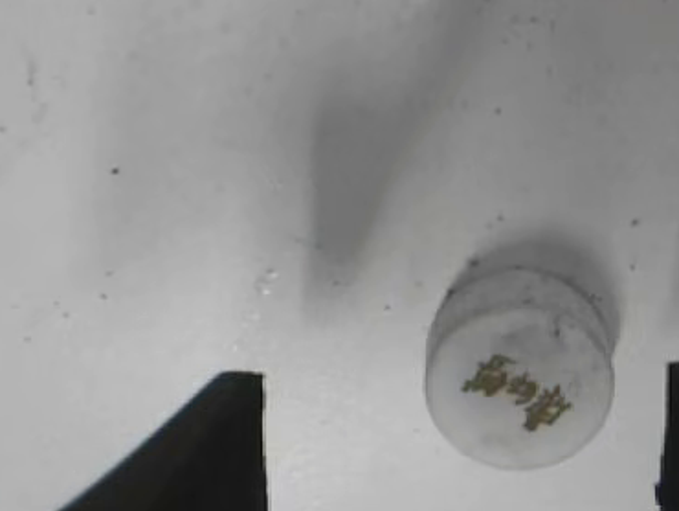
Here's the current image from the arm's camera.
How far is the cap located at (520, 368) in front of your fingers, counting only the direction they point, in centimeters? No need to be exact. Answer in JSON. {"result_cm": 1}
